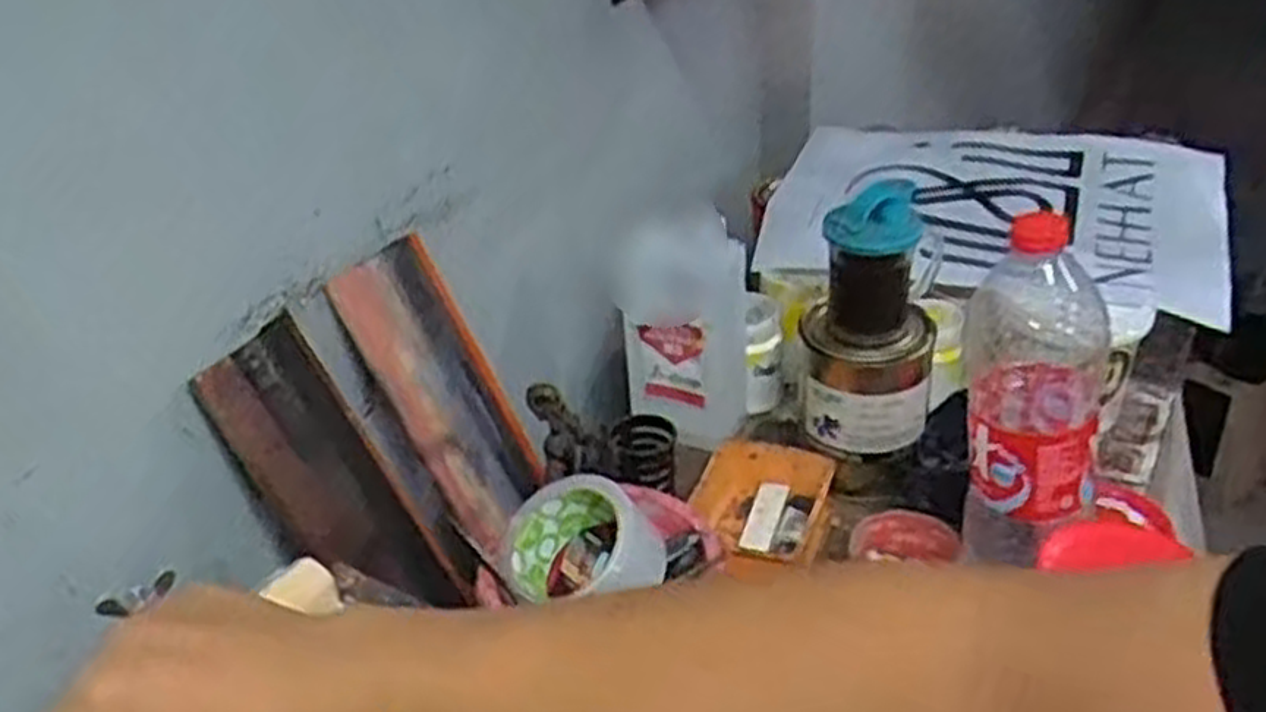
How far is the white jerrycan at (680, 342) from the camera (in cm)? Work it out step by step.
Opposite edges: (705, 207), (703, 449)
Physical size ≈ 21.3 cm
Size in the image = √((705 − 703)² + (449 − 207)²) = 242 px
Focal length ≈ 1100 px
Depth = focal length × physical size / size in the image = 1100 × 21.3 / 242 = 96.8 cm
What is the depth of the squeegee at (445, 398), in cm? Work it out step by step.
Opposite edges: (340, 271), (501, 560)
Physical size ≈ 24.5 cm
Size in the image = √((501 − 340)² + (560 − 271)²) = 331 px
Depth = focal length × physical size / size in the image = 1100 × 24.5 / 331 = 81.4 cm
